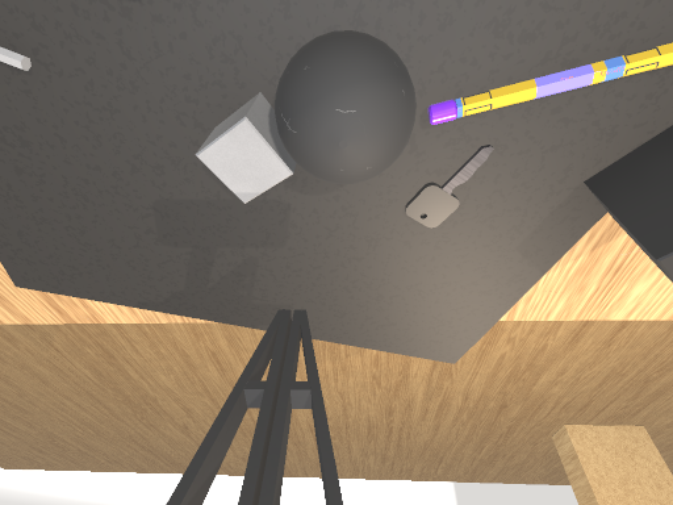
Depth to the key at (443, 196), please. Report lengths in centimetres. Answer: 19.2 cm
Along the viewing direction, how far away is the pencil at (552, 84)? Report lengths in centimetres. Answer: 14.6 cm
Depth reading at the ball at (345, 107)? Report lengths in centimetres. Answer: 11.1 cm
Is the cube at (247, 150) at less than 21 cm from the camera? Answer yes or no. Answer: Yes
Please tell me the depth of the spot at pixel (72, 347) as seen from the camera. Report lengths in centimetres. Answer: 209.6 cm
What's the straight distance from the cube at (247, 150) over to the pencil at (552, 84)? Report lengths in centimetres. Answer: 13.5 cm
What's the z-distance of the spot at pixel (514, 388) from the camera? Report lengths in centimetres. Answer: 222.8 cm
